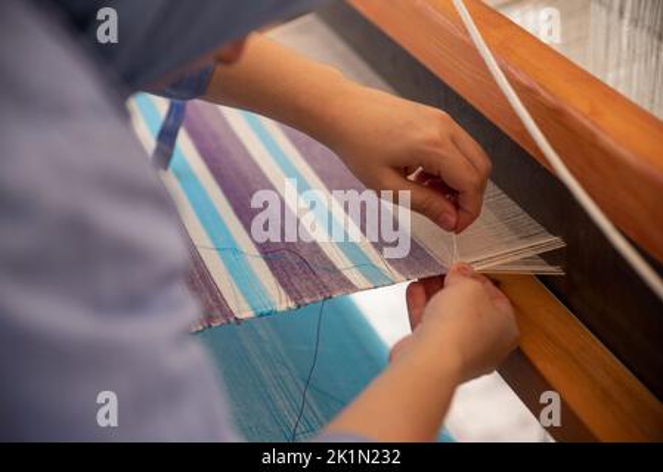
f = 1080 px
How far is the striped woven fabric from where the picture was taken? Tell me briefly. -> Estimated at 861 millimetres.
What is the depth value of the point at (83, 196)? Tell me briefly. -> Somewhere near 507 millimetres.
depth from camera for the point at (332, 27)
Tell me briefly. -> Somewhere near 1021 millimetres.
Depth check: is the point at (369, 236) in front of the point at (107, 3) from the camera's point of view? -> No
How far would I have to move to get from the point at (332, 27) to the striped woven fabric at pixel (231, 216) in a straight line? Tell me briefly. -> About 255 millimetres apart.
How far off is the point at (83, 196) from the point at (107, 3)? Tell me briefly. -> Straight line: 109 millimetres.
